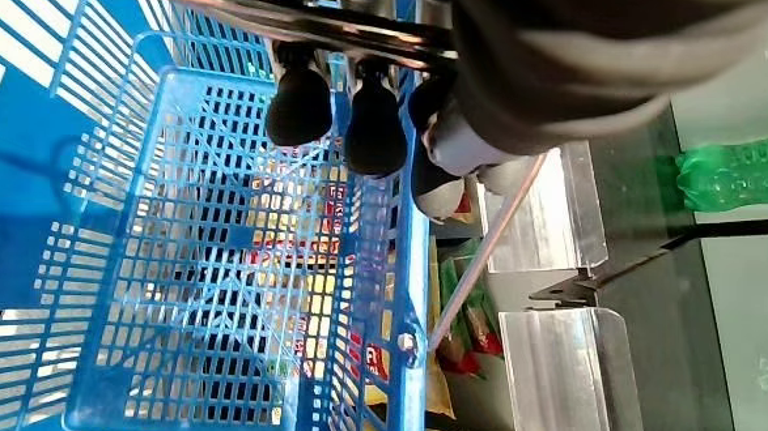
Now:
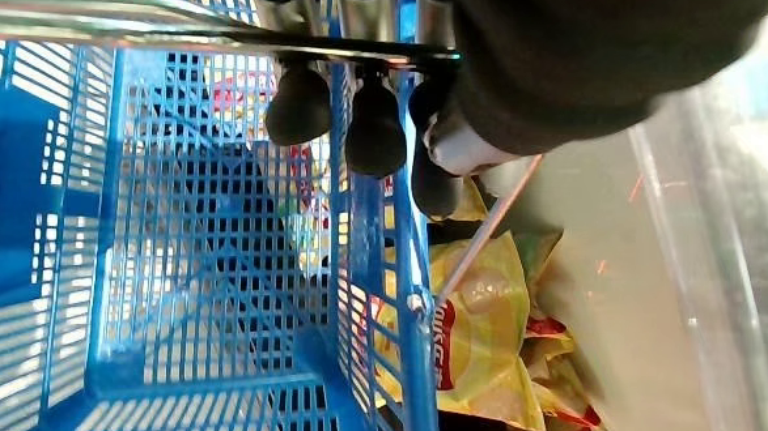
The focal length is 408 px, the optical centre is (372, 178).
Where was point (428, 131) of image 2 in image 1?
on the gripper
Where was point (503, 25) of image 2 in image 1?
on the gripper
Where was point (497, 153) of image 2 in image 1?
on the gripper
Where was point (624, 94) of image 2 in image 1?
on the gripper
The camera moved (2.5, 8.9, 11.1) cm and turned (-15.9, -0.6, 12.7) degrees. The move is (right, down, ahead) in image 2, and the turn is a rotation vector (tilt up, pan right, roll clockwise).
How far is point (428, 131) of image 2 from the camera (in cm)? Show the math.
Same point in image 1: it moves with the camera, so can't triangulate
Depth by eye ~ 11.2 cm
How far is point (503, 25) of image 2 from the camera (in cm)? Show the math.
Same point in image 1: it moves with the camera, so can't triangulate
Depth by eye ~ 6.0 cm
